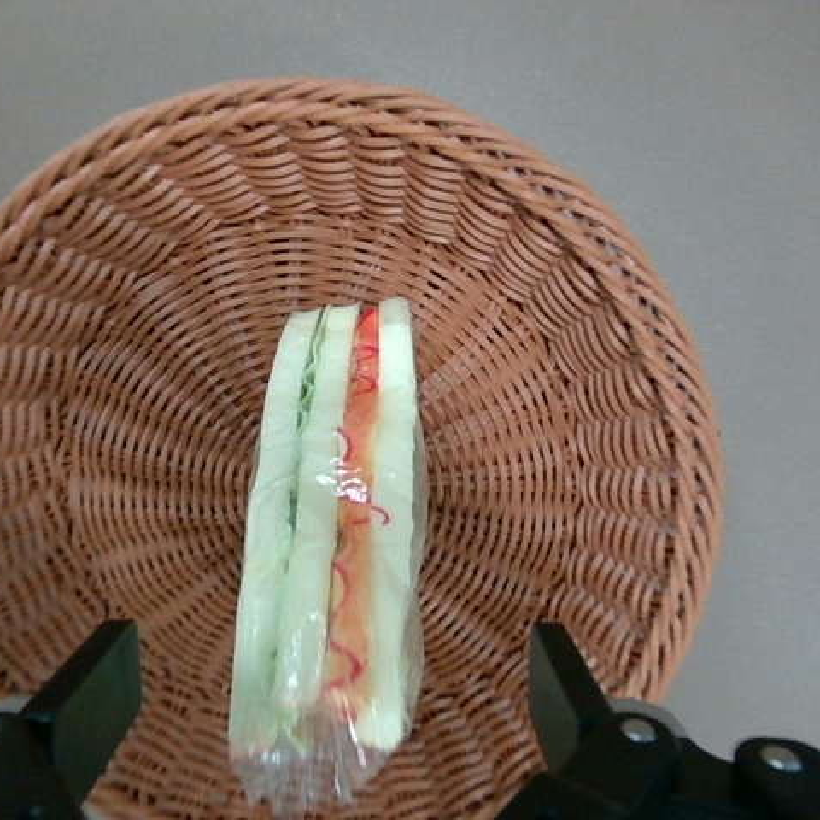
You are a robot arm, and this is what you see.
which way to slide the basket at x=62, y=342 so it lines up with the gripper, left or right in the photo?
right
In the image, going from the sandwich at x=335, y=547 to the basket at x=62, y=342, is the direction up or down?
up
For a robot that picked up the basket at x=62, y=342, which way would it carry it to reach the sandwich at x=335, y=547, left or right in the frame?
right
